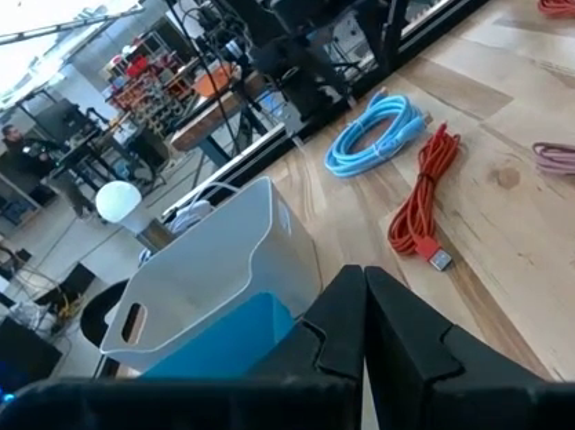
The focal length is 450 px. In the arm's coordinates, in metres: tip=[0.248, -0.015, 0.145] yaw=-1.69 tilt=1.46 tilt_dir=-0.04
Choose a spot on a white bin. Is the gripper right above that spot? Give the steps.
White bin: pixel (213, 273)
Spot straight below the gripper: below the picture
Error right in the picture ~ -0.244 m
Error up in the picture ~ 0.324 m
Picture right, in the arm's axes = (cos(yaw), sin(yaw)) = (cos(-1.69), sin(-1.69)) = (-0.119, -0.993)
Picture up, in the arm's axes = (-sin(yaw), cos(yaw)) = (0.993, -0.119)
Move = error right * picture right + error up * picture up = -0.244 * (-0.119, -0.993) + 0.324 * (0.993, -0.119) = (0.351, 0.204) m
Target = tip + move = (0.248, -0.015) + (0.351, 0.204) = (0.599, 0.189) m
Distance to move = sqrt(0.351**2 + 0.204**2) = 0.406 m
Lined up (within 0.02 m)? 0.406 >= 0.02, so no
